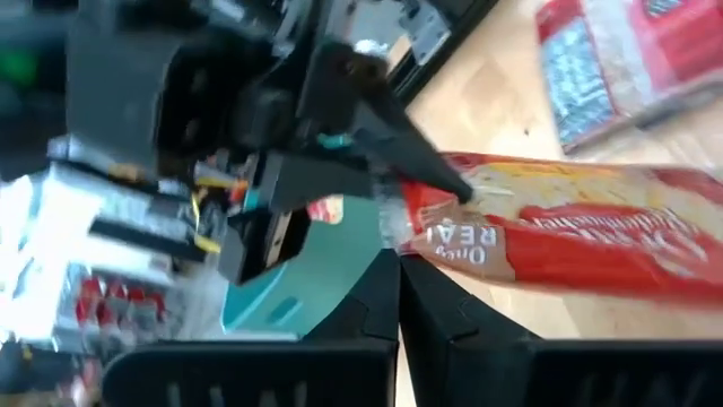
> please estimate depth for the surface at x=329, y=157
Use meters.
0.165
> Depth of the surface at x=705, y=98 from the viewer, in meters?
0.201
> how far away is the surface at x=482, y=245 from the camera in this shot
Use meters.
0.130
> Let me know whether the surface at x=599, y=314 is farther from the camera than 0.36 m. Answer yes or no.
No
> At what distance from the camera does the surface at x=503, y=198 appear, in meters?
0.150
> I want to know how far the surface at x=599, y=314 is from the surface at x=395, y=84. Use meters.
0.387
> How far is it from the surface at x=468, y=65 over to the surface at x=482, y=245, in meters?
0.334
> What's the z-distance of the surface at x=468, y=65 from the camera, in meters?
0.407
